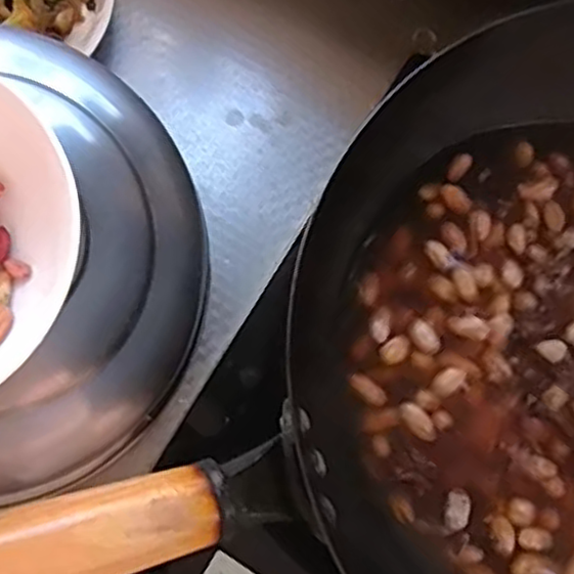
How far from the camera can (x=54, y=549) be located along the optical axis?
0.777ft

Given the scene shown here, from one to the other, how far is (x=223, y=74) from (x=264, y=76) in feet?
0.10

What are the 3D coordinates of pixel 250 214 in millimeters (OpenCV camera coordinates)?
(-28, -52, 501)

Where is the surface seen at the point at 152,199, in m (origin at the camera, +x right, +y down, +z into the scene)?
(-0.081, -0.053, 0.419)

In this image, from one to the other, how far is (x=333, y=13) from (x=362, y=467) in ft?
1.34

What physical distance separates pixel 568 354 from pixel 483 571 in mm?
115

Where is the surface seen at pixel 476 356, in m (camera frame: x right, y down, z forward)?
(0.088, 0.032, 0.371)

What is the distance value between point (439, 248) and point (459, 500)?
0.12m

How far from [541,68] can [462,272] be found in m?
0.13

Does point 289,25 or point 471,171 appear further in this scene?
point 289,25

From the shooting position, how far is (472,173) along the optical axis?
1.301 feet

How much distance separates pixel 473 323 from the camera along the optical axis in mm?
371

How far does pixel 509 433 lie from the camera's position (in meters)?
0.38

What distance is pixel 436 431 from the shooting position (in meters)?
0.36

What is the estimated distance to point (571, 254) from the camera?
1.341ft

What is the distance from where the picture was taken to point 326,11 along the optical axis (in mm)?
615

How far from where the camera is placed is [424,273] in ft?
1.24

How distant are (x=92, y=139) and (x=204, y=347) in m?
0.16

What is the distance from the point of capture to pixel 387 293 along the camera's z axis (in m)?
0.38
